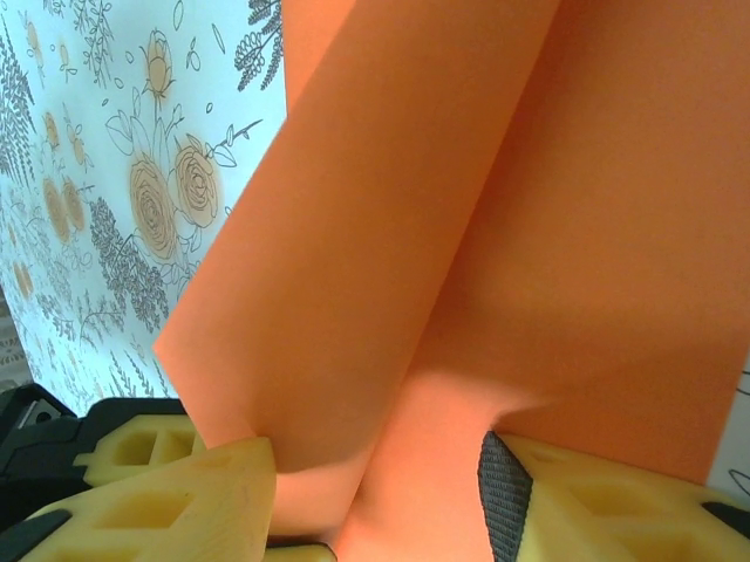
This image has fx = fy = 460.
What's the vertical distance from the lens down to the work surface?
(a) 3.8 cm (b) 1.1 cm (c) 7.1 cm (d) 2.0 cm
c
